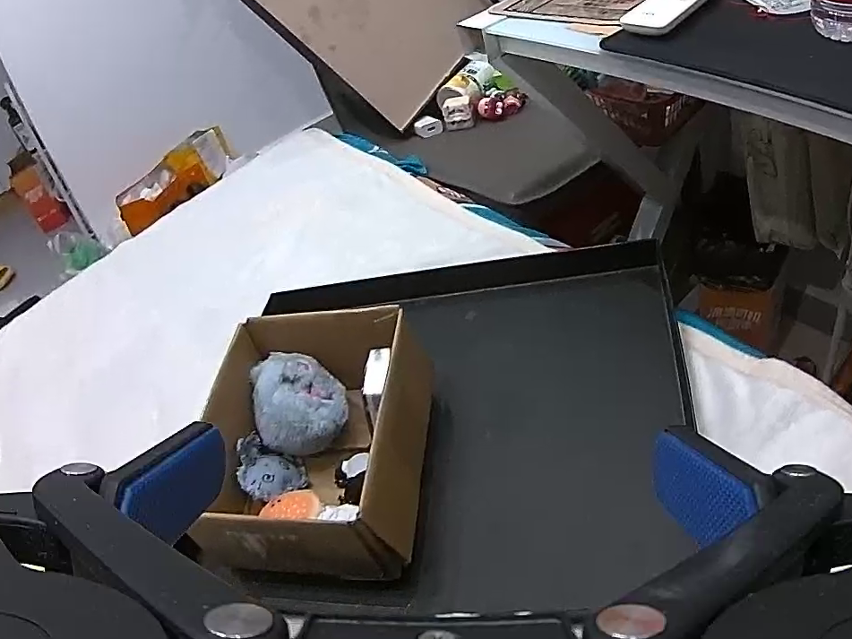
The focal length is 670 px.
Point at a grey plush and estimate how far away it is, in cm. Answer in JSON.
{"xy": [302, 410], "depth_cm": 51.4}
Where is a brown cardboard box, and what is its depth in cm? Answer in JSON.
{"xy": [376, 544], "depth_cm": 41.5}
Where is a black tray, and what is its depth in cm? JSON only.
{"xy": [561, 378], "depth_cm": 55.8}
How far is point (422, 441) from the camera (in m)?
0.512
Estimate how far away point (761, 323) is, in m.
0.924
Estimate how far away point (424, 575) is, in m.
0.452
